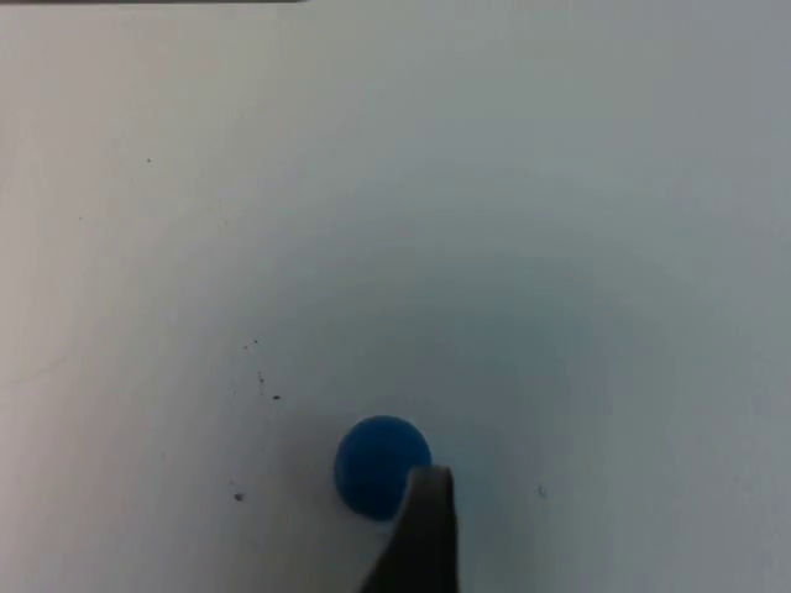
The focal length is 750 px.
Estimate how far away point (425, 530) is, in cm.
9.6
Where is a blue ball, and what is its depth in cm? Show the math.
Location: (383, 447)
Edges: (348, 506), (407, 422)
Size in pixels = √((407 − 348)² + (506 − 422)²) = 103 px
True size ≈ 4.4 cm
Distance = focal length × true size ÷ size in pixels = 750 × 4.4 ÷ 103 = 32.0 cm
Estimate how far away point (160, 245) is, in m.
0.41
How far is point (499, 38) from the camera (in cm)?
46.1
